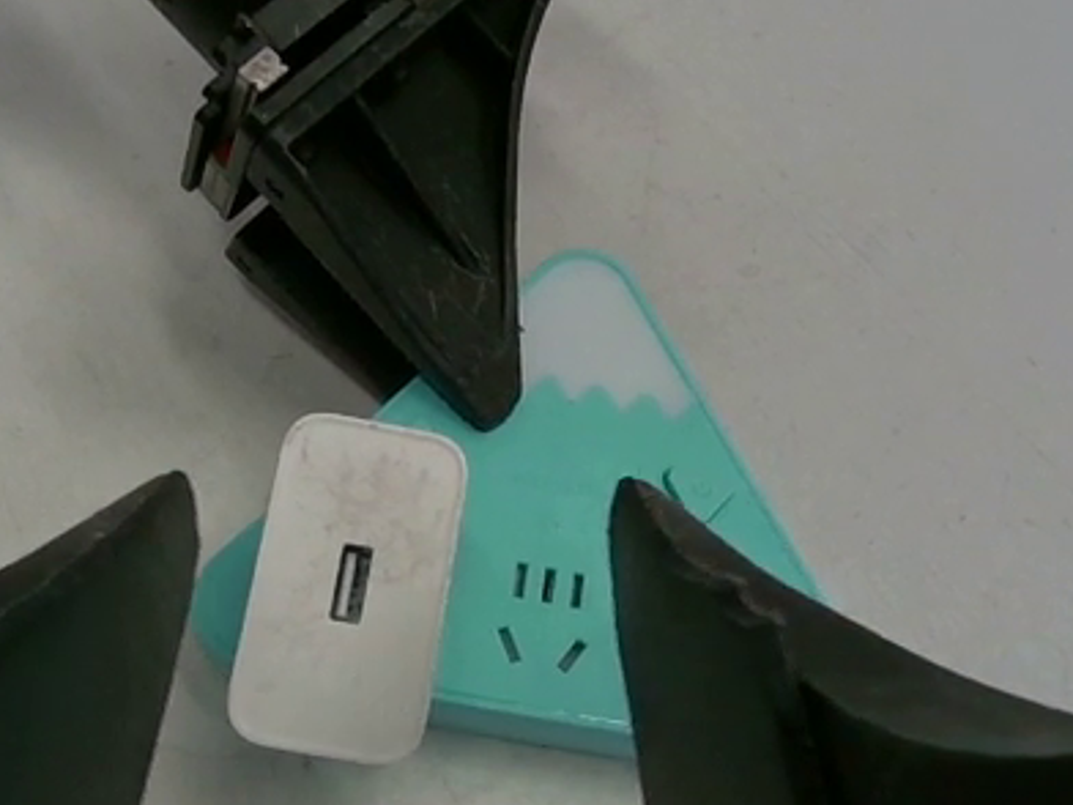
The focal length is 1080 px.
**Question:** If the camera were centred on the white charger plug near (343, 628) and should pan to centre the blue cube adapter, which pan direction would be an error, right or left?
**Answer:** Left.

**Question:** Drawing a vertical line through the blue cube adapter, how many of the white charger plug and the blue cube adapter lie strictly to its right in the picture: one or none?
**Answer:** None.

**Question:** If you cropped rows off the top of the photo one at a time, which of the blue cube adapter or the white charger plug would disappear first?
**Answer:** The blue cube adapter.

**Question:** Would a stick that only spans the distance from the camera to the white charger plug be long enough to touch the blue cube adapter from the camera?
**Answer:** No.

